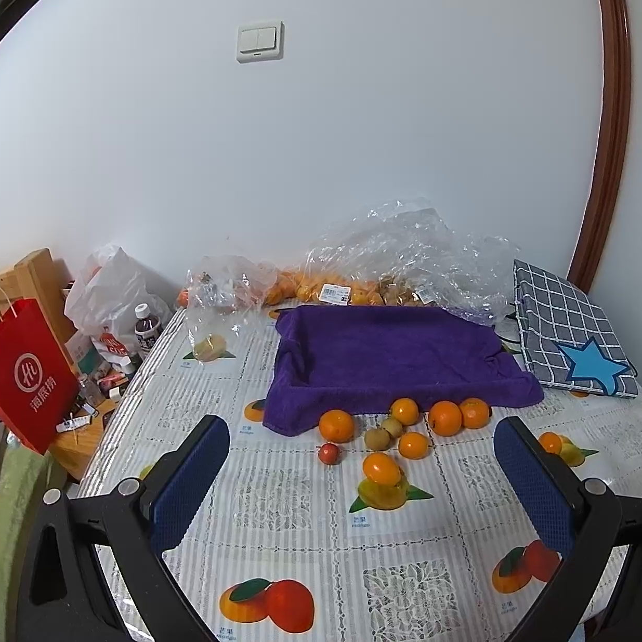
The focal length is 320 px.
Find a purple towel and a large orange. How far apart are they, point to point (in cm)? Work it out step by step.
Purple towel: at (354, 359), depth ≈ 48.3 cm
Large orange: at (336, 424), depth ≈ 34.6 cm
Difference in the image plane ≈ 6.2 cm
Depth difference = 48.3 − 34.6 = 13.7 cm
Total distance = √(difference in the image plane² + depth difference²) = √(6.2² + 13.7²) = 15.0 cm
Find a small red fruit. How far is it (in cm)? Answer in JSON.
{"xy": [328, 453], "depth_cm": 32.2}
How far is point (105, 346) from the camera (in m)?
0.577
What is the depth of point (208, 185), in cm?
57.0
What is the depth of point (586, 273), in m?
0.704
